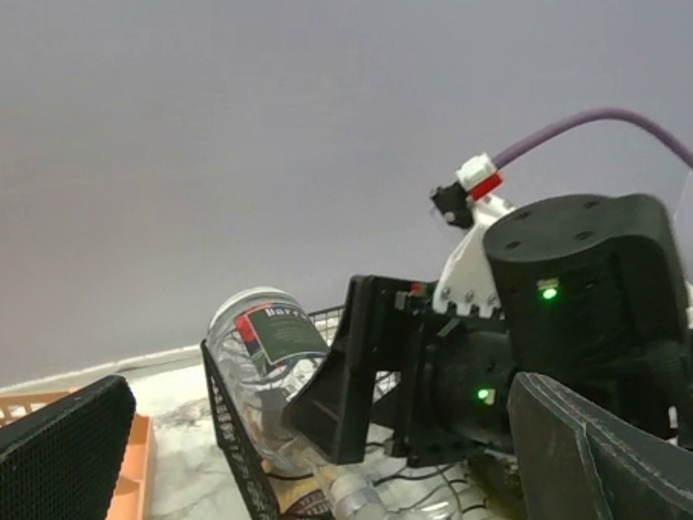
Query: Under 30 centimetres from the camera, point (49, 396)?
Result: No
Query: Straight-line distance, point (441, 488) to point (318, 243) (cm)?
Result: About 32.3 centimetres
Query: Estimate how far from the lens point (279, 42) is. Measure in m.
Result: About 0.664 metres
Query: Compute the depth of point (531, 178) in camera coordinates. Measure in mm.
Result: About 880 millimetres
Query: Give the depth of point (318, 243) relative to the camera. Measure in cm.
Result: About 81.0 centimetres
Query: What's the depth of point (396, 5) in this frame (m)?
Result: About 0.689 metres
